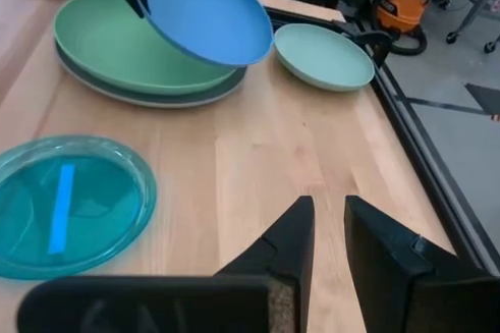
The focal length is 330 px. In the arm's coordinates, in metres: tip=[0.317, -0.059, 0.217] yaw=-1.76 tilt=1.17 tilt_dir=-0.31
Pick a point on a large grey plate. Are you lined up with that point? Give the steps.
Large grey plate: at (151, 99)
Spot straight below the gripper: below the image
Error right in the image ≈ -0.140 m
Error up in the image ≈ 0.269 m
Image right, in the arm's axes = (cos(yaw), sin(yaw)) = (cos(-1.76), sin(-1.76)) = (-0.188, -0.982)
Image up, in the arm's axes = (-sin(yaw), cos(yaw)) = (0.982, -0.188)
Move = error right × image right + error up × image up = -0.140 × (-0.188, -0.982) + 0.269 × (0.982, -0.188) = (0.290, 0.087) m
Goal = tip + move = (0.317, -0.059) + (0.290, 0.087) = (0.607, 0.028) m
Distance to move = √(0.290² + 0.087²) = 0.303 m
Lined up (within 0.02 m)? 0.303 ≥ 0.02, so no
